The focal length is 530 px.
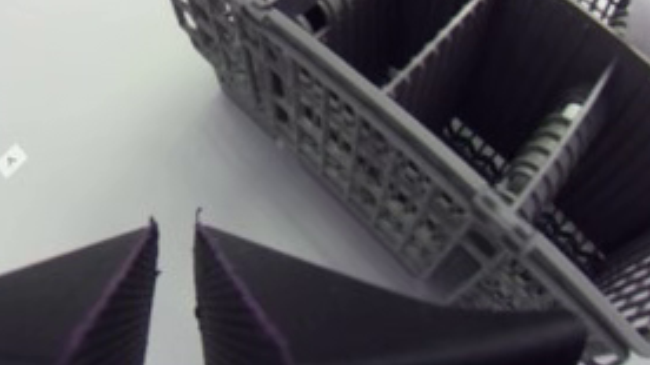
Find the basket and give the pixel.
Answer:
(387, 161)

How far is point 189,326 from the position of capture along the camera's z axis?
0.774ft

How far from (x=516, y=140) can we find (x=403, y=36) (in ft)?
0.232

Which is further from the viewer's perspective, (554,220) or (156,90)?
(156,90)

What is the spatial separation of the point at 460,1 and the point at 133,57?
0.193 meters

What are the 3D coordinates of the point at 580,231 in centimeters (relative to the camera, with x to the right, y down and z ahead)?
(12.7, 2.8, 24.2)

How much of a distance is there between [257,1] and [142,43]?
0.534 feet

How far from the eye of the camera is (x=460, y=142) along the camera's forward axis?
0.826 feet

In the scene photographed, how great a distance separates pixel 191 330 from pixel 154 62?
6.10 inches

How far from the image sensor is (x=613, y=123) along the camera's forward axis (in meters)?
0.181

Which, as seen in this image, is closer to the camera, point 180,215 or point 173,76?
point 180,215

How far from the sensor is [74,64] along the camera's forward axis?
29.2cm

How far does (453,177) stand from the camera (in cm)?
14.3

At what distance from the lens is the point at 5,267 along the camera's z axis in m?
0.244

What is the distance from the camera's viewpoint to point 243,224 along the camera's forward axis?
25.5 centimetres

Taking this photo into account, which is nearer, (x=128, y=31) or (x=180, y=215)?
(x=180, y=215)

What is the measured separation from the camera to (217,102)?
28.0cm

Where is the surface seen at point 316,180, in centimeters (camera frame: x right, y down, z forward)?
(-0.4, -0.1, 25.6)
